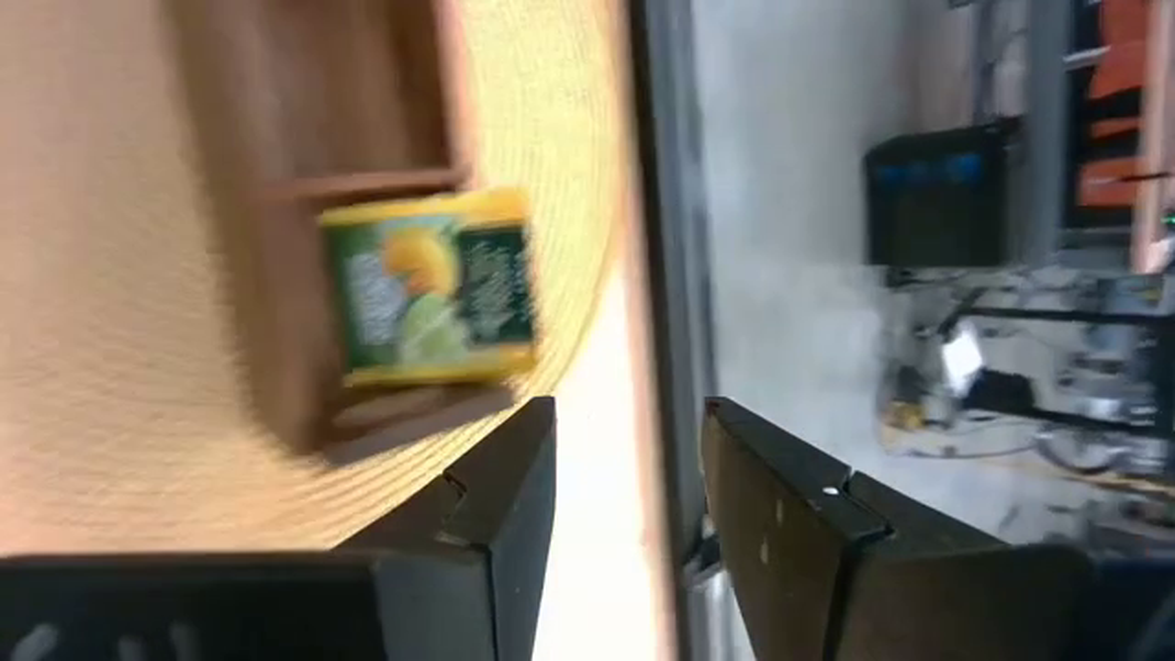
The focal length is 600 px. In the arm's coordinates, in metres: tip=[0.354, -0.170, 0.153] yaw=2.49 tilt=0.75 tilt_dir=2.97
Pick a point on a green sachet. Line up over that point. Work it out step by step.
Green sachet: at (428, 287)
Spot straight below the gripper: (391, 369)
Offset right in the picture ≈ 0.009 m
Offset up in the picture ≈ 0.027 m
Picture right, in the arm's axes = (cos(yaw), sin(yaw)) = (cos(2.49), sin(2.49)) = (-0.795, 0.606)
Picture up, in the arm's axes = (-sin(yaw), cos(yaw)) = (-0.606, -0.795)
Move = offset right × picture right + offset up × picture up = 0.009 × (-0.795, 0.606) + 0.027 × (-0.606, -0.795) = (-0.024, -0.016) m
Goal = tip + move = (0.354, -0.170) + (-0.024, -0.016) = (0.330, -0.186) m
Distance to move = √((-0.024)² + (-0.016)²) = 0.029 m
Lined up before moving (within 0.02 m)? 0.029 ≥ 0.02, so no
